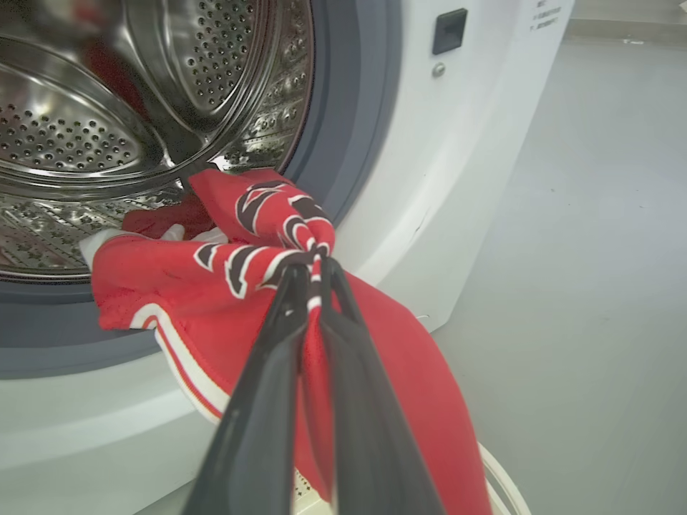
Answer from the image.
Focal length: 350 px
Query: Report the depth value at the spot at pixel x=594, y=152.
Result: about 0.897 meters
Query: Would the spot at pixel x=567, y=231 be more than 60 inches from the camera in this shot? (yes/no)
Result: no
